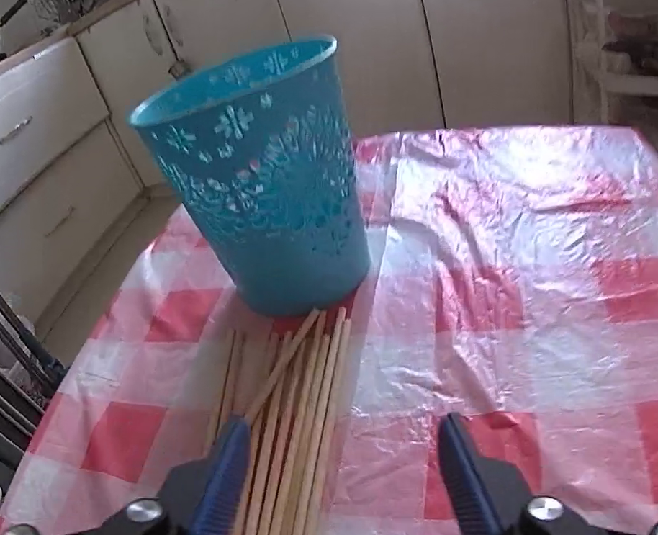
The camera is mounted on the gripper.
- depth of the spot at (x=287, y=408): 239 millimeters
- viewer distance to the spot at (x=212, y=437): 232 millimeters
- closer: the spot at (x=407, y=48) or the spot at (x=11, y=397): the spot at (x=11, y=397)
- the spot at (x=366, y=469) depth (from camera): 197 millimeters
